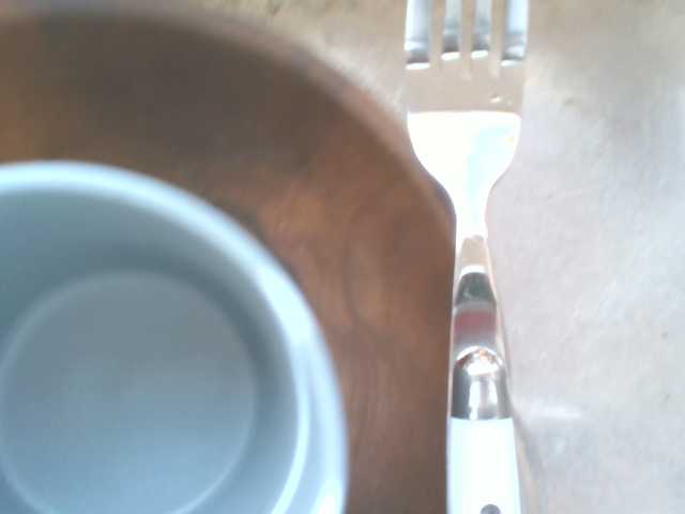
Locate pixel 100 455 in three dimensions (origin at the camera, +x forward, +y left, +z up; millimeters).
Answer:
(161, 60, -50)

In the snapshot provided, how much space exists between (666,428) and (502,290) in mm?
61

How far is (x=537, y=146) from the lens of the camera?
0.194 meters

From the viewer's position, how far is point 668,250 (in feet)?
0.633

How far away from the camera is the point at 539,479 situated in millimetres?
186

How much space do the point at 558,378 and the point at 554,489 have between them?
0.103ft

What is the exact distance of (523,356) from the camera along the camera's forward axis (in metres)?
0.187

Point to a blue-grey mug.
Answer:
(140, 354)

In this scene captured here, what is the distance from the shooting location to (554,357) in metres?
0.188

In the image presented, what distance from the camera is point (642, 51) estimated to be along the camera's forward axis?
0.651 ft

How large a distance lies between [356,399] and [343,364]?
0.033 ft

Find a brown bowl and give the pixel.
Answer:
(364,269)

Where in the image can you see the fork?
[471,269]

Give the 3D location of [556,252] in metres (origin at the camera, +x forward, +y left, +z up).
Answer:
(0.191, -0.062, 0.000)

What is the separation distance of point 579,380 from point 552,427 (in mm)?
16

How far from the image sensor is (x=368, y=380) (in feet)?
0.575

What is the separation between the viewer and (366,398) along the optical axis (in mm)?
175
